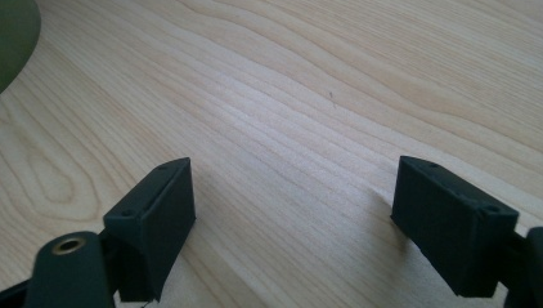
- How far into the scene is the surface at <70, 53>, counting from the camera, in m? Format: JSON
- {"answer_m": 0.145}
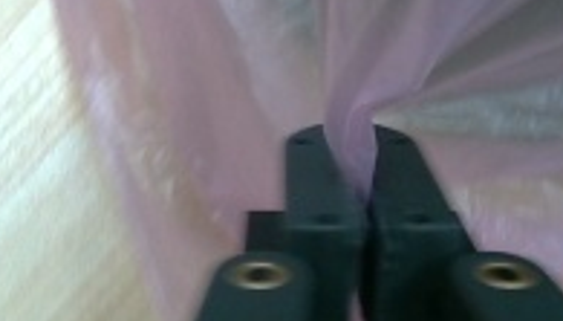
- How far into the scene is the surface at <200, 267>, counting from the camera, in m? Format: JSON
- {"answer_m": 0.126}
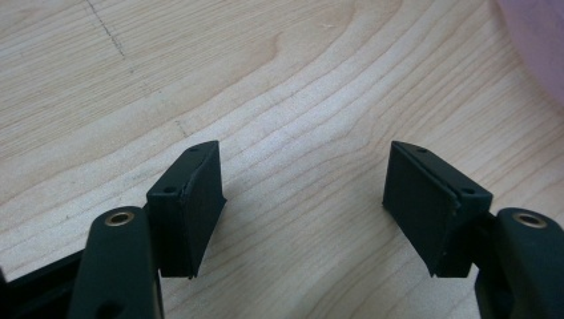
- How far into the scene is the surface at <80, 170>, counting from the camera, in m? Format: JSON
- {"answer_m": 0.113}
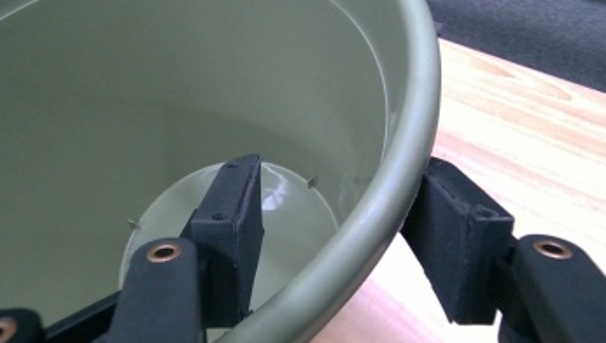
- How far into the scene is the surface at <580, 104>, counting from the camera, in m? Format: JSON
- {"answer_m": 0.328}
